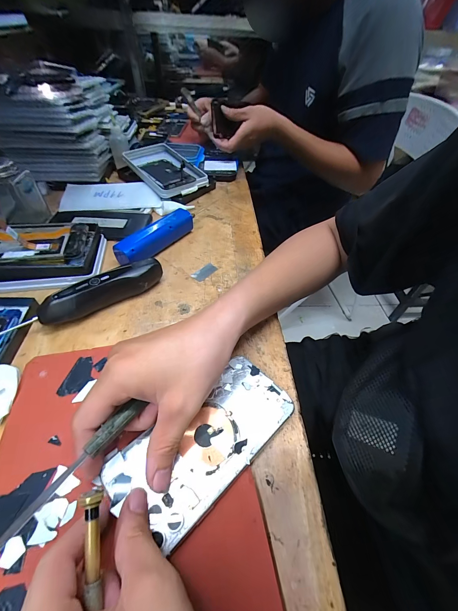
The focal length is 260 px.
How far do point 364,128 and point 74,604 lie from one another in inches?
29.20

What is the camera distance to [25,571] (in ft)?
0.553

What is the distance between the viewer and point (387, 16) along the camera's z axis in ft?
1.518

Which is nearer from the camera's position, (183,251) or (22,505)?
(22,505)

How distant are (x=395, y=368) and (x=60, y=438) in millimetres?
344

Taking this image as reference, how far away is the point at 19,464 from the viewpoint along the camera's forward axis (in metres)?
0.207

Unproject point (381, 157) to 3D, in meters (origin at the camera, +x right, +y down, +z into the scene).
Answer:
(0.342, -0.332, 0.590)

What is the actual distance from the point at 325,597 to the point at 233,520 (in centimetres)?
7.1

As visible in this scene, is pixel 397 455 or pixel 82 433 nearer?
pixel 82 433

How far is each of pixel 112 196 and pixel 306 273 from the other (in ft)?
1.254

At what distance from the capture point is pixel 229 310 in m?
0.222

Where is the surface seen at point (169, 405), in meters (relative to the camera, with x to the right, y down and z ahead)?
(-0.042, 0.070, 0.186)

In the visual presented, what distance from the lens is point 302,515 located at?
19.8cm

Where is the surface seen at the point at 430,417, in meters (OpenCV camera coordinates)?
(0.200, 0.111, 0.262)

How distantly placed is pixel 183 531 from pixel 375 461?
214 mm

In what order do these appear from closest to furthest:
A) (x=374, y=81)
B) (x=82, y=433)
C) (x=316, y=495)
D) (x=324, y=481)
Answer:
(x=82, y=433)
(x=316, y=495)
(x=324, y=481)
(x=374, y=81)

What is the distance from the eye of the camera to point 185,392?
0.616 feet

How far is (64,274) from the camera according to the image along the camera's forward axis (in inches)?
13.26

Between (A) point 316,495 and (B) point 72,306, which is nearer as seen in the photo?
(A) point 316,495

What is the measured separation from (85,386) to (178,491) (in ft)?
0.420

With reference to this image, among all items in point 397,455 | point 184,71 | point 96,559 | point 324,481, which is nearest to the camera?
point 96,559

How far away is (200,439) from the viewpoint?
8.55 inches

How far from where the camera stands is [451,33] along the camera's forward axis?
85.1 centimetres
